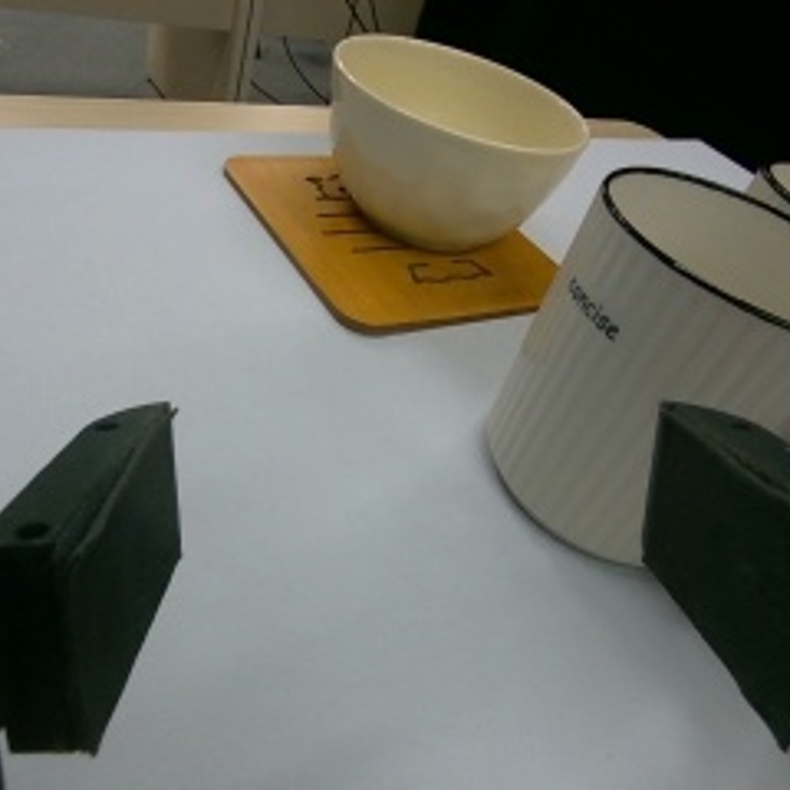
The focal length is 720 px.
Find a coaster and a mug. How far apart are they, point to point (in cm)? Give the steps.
Coaster: at (393, 288), depth ≈ 30.2 cm
Mug: at (712, 307), depth ≈ 16.3 cm
Difference in the image plane ≈ 7.0 cm
Depth difference = 30.2 - 16.3 = 13.9 cm
Straight-line distance = √(difference in the image plane² + depth difference²) = √(7.0² + 13.9²) = 15.6 cm
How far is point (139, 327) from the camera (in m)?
0.248
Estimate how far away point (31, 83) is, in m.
1.861
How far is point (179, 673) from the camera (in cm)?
16.3
